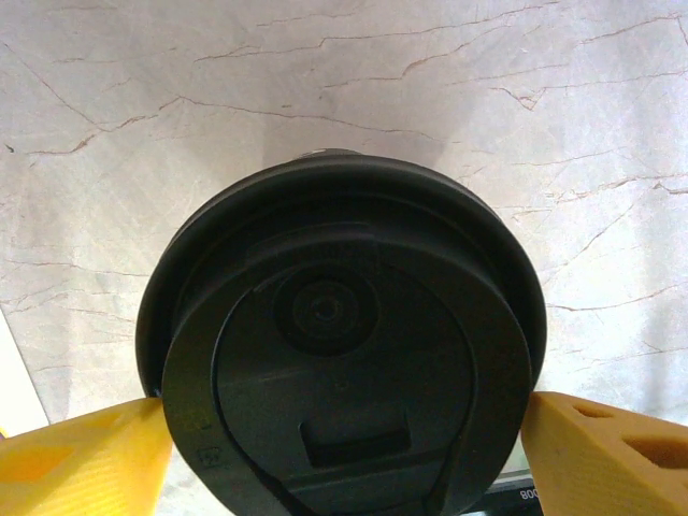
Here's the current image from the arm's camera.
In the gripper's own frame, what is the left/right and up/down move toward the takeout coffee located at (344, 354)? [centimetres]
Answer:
0.0 cm to the left / 2.0 cm up
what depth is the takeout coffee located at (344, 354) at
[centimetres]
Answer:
about 8.2 cm
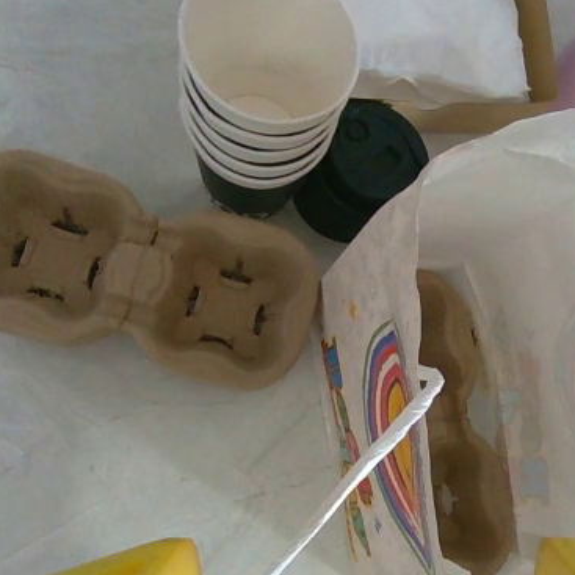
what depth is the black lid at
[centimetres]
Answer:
about 41.3 cm
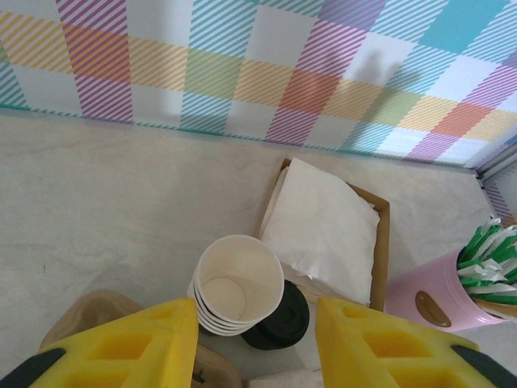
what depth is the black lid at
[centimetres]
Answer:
about 41.0 cm
